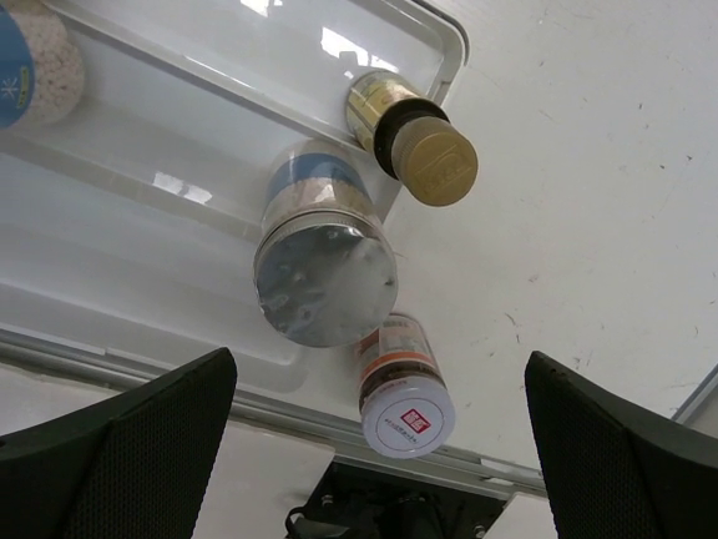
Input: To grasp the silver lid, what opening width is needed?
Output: approximately 5.5 centimeters
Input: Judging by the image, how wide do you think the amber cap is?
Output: approximately 3.5 centimeters
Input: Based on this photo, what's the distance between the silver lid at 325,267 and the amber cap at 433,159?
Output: approximately 5.7 centimeters
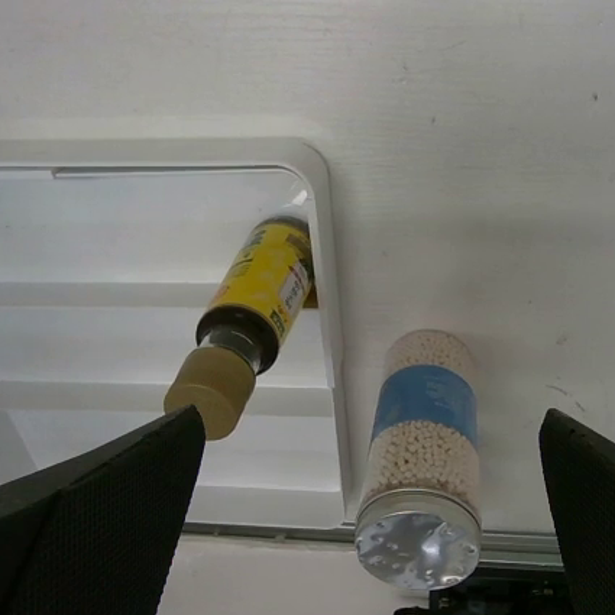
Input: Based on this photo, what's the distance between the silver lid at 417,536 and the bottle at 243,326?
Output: approximately 11.7 centimeters
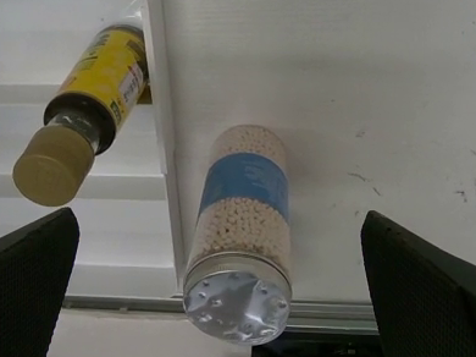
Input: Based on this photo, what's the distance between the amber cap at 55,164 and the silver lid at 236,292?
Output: approximately 11.0 centimeters
